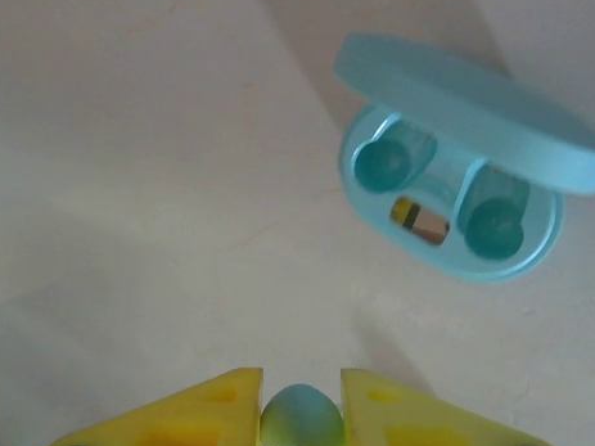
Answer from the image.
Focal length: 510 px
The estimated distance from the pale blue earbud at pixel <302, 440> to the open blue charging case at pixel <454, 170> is 7.3 cm.
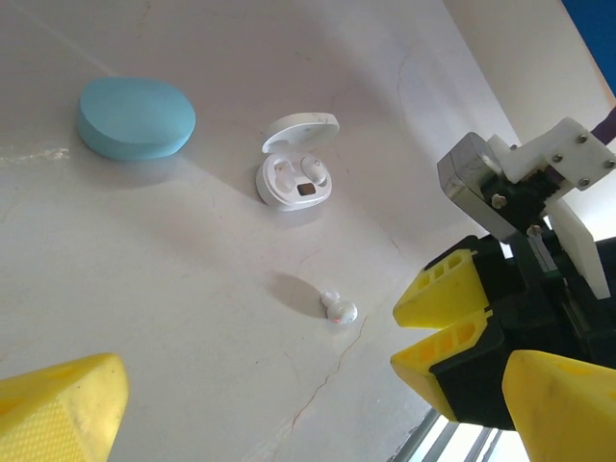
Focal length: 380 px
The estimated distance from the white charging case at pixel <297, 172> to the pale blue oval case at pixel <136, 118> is 10.8 cm.
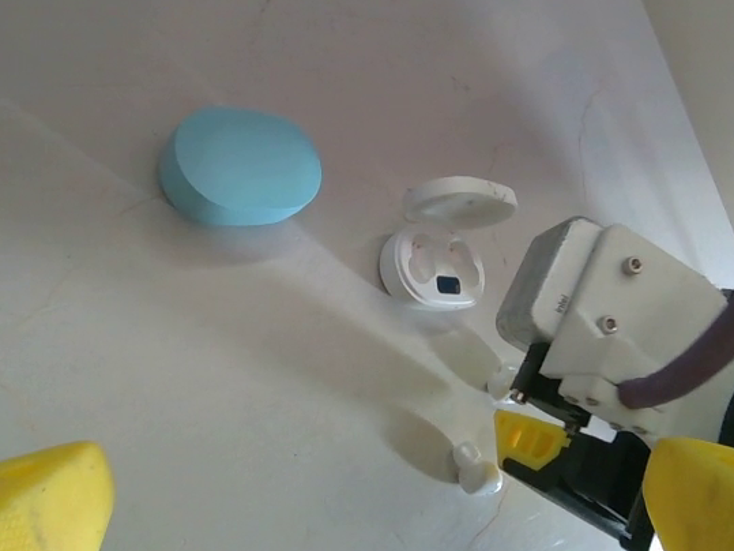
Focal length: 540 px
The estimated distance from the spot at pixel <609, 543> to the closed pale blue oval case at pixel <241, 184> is 28.6 cm.
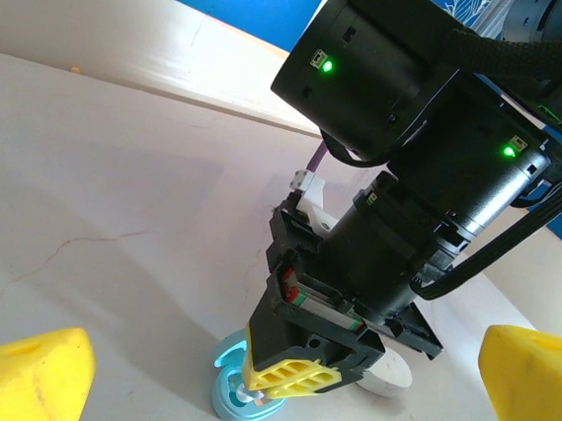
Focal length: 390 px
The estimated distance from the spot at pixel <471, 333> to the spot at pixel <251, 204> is 35.0 cm.
